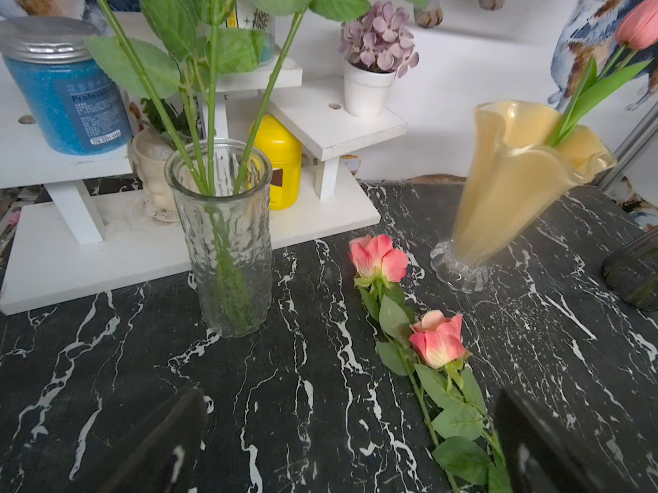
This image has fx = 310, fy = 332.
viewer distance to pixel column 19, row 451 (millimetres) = 284
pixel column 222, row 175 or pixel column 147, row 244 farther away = pixel column 147, row 244
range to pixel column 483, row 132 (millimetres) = 321
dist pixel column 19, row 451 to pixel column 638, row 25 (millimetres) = 662
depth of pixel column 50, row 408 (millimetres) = 305
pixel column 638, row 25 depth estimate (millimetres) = 268
